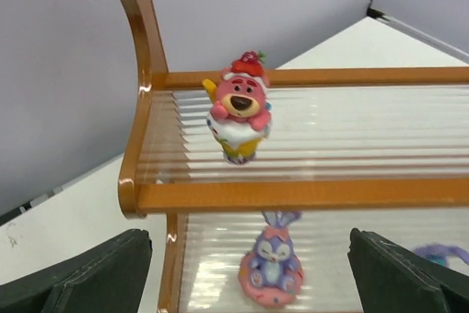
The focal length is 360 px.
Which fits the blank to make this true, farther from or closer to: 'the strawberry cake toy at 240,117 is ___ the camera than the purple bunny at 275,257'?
closer to
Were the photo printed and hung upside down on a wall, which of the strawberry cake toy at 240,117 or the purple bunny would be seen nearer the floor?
the strawberry cake toy
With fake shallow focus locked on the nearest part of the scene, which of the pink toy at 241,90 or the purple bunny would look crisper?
the pink toy
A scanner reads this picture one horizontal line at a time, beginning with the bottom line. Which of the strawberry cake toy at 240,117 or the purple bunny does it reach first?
the purple bunny
